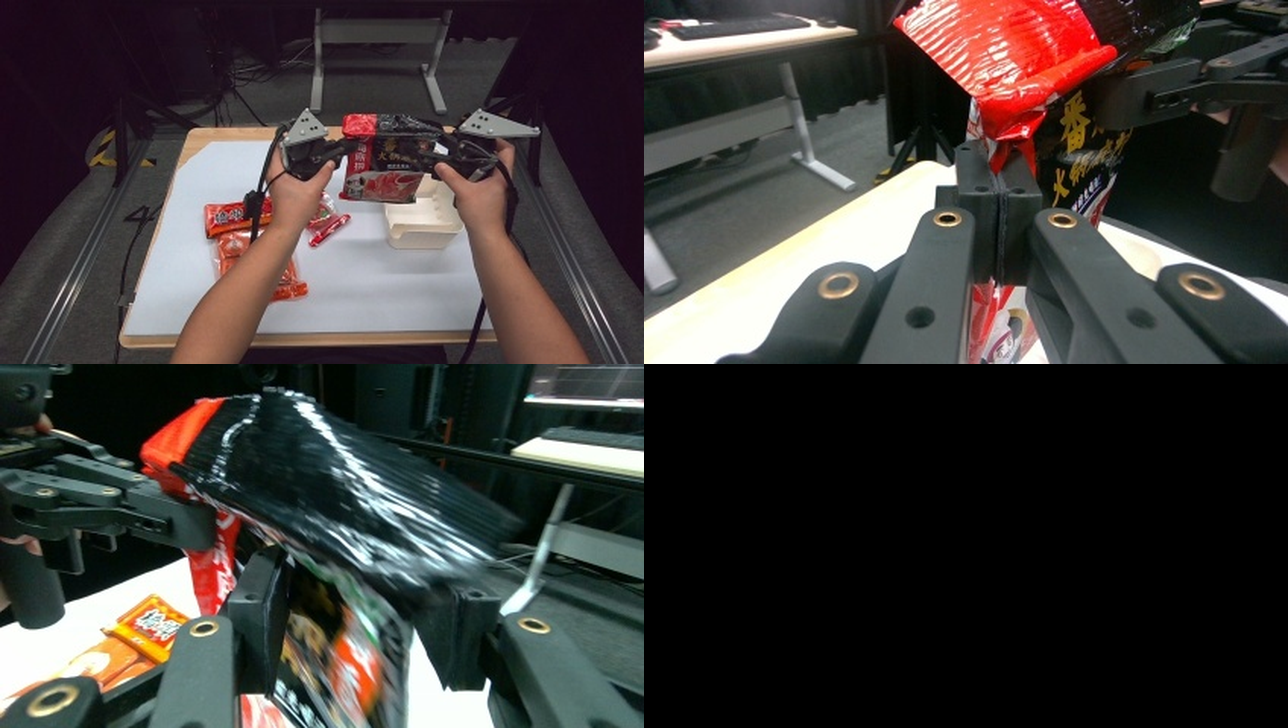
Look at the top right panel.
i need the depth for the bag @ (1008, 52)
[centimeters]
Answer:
9.8 centimeters
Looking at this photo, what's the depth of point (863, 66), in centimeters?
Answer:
242.1 centimeters
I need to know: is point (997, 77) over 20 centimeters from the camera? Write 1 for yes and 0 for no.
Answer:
0
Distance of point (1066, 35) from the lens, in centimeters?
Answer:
10.4 centimeters
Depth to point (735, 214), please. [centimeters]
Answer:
147.7 centimeters
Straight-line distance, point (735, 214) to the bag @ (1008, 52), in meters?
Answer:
1.744 meters
